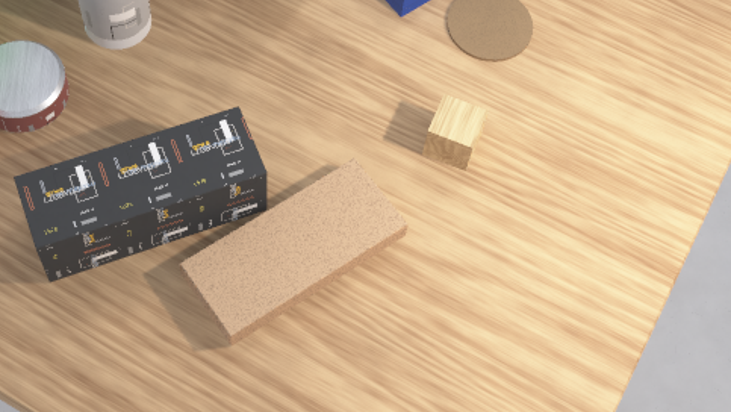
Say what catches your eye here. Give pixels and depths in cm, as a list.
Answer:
- can [20, 87]: 104.8 cm
- cube [454, 132]: 105.0 cm

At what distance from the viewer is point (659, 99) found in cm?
113.5

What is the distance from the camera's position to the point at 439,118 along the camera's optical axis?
3.463 ft

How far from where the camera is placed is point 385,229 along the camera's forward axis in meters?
1.022

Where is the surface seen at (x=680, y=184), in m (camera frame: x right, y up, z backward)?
(0.291, 0.020, -1.094)

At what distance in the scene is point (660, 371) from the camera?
6.226 ft

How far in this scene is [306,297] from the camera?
1010 mm

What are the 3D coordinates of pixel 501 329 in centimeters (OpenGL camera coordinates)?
(11.7, -10.6, -101.5)

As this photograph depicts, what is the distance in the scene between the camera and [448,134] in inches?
41.30

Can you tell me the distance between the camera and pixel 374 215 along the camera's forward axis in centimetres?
102.7

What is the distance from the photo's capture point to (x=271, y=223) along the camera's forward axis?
101.6 centimetres

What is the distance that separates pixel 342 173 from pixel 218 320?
176 mm
